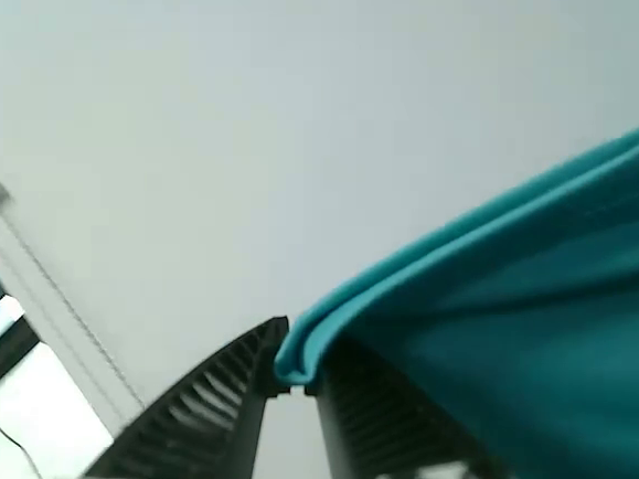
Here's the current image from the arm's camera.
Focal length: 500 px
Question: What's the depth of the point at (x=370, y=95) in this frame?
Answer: About 33.0 cm from the camera.

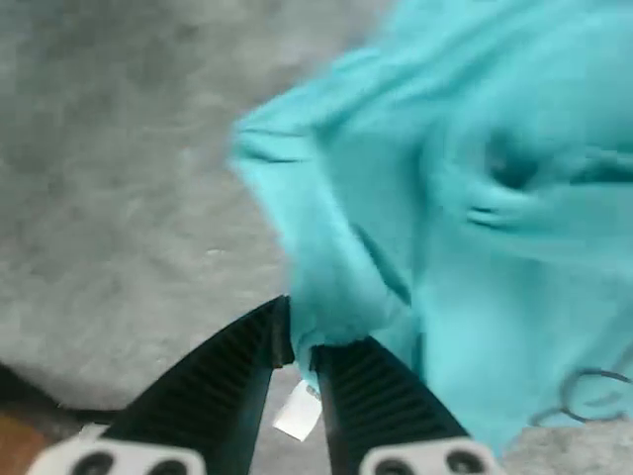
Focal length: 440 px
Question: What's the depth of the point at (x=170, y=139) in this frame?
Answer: About 14.7 cm from the camera.

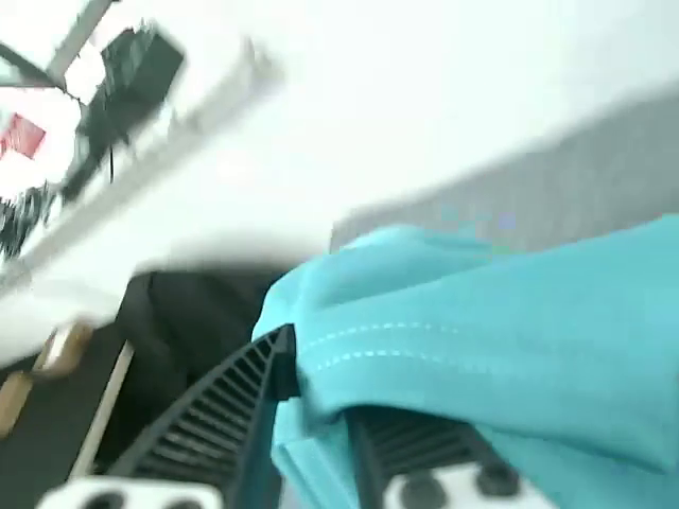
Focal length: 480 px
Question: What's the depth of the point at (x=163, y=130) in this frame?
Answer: About 59.1 cm from the camera.

